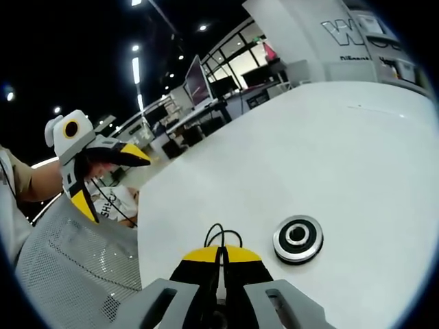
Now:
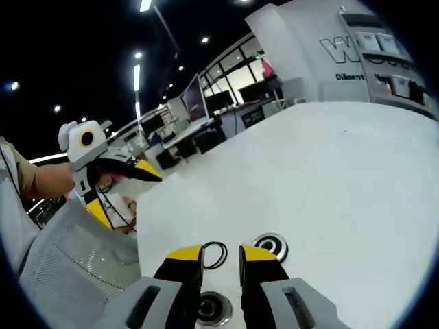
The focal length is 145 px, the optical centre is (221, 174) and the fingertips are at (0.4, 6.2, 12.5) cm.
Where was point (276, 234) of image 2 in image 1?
[308, 218]
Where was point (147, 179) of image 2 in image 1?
[137, 164]
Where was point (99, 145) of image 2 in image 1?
[86, 135]
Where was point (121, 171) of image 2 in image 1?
[109, 158]
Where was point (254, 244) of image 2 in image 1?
[278, 231]
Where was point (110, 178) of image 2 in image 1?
[102, 169]
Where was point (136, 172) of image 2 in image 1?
[123, 157]
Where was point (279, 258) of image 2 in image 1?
[315, 250]
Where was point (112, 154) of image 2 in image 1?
[99, 142]
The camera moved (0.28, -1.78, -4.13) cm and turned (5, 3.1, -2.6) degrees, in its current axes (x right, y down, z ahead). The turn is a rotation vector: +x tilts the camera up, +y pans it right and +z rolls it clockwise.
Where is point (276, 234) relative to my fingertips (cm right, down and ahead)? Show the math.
Match in image 1: (308, 218)
Lens distortion: too large to triangulate
Depth by eye ≈ 14.7 cm
Right of the camera ≈ 6.3 cm
Down from the camera ≈ 6.9 cm
From the fingertips = (right, down, depth) − fingertips = (6.3, 6.9, 14.7) − (0.4, 6.2, 12.5) = (5.9, 0.7, 2.2) cm
Would the fingertips close on that exact spot? no
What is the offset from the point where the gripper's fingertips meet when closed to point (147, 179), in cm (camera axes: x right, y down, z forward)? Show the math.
Match in image 1: (137, 164)
Lens distortion: too large to triangulate
Depth by eye ≈ 19.8 cm
Right of the camera ≈ -11.0 cm
Down from the camera ≈ 0.9 cm
From the fingertips = (right, down, depth) − fingertips = (-11.0, 0.9, 19.8) − (0.4, 6.2, 12.5) = (-11.4, -5.3, 7.3) cm
Would the fingertips close on that exact spot? no
